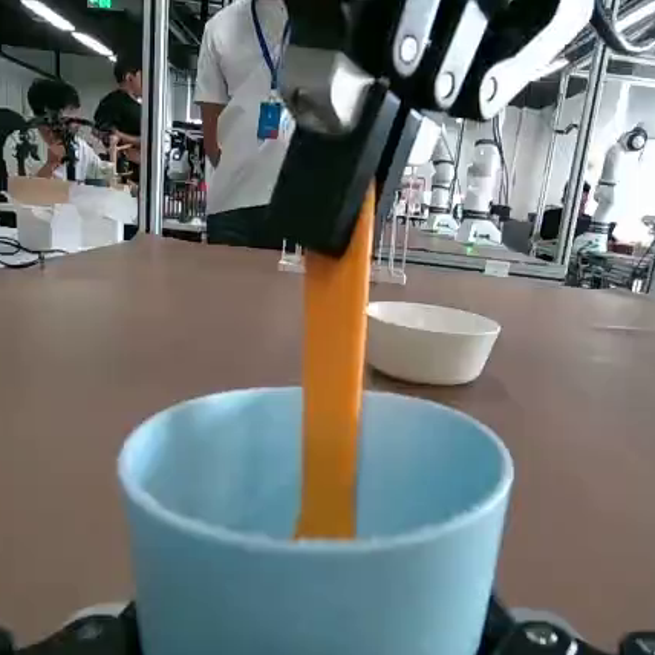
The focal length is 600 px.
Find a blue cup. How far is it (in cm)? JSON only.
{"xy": [312, 562], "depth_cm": 7.5}
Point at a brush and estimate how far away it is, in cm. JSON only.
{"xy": [335, 386], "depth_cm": 12.3}
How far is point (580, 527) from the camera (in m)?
0.276
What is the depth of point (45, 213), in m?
1.019
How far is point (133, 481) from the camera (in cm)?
9.0
